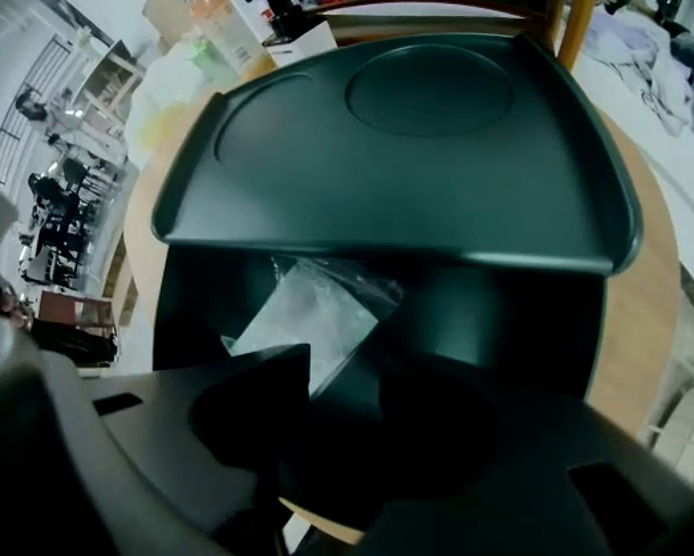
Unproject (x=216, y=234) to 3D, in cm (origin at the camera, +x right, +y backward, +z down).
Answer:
(-7.4, -10.1, -2.3)

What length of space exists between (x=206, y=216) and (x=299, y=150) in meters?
0.071

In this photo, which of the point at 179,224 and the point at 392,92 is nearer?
the point at 392,92

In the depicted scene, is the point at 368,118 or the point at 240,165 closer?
the point at 368,118

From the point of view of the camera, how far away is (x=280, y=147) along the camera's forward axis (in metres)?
0.097

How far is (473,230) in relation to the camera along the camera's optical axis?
63 mm

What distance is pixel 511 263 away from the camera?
2.33 inches

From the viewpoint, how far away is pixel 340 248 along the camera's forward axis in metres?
0.079

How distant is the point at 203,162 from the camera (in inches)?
4.73

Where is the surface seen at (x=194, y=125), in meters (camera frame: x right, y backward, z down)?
(-0.130, -0.116, -0.124)

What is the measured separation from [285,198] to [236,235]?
0.033 meters

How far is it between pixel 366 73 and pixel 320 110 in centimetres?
4.0

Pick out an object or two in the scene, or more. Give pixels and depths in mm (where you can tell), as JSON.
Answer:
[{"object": "dark green container", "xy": [390, 153], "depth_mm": 77}, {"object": "small package", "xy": [304, 313]}]

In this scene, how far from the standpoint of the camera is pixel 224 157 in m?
0.112

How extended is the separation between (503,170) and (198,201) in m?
0.174

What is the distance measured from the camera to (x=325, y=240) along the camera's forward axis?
8.1cm

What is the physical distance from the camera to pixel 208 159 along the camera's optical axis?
0.118 metres

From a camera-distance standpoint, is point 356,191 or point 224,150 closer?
point 356,191
